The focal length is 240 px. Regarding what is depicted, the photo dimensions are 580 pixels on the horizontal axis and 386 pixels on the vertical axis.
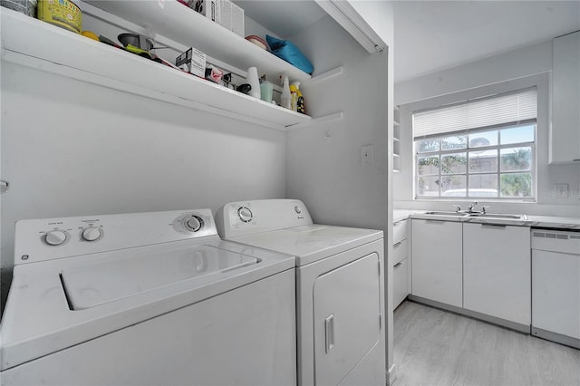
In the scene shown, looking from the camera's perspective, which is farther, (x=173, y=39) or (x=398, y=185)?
(x=398, y=185)

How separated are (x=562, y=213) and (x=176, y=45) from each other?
3.74 meters

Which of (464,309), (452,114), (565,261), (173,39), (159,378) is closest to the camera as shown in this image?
(159,378)

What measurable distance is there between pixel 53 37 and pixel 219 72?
2.29ft

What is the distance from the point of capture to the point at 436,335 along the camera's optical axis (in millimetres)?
2096

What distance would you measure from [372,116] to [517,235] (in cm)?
178

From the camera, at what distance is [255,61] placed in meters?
1.67

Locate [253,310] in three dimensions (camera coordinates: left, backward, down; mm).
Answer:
(119, -782, 382)

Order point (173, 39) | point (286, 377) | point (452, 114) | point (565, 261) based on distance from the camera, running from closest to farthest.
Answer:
point (286, 377) → point (173, 39) → point (565, 261) → point (452, 114)

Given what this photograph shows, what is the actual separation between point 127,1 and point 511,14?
290 centimetres

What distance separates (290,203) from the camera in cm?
181

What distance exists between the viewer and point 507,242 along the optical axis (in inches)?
85.9

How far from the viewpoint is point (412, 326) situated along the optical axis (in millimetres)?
2236

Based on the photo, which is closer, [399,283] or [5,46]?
[5,46]

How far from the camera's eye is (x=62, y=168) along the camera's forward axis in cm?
112

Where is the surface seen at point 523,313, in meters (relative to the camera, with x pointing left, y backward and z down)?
(-2.04, -2.10, 1.06)

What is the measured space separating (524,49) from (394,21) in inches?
64.9

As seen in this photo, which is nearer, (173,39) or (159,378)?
(159,378)

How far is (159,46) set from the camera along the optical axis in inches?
54.6

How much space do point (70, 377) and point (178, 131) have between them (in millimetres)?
1308

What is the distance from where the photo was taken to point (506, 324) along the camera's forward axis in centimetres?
221

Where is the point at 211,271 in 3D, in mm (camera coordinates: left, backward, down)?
(256, -785, 256)

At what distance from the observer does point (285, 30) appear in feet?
6.70
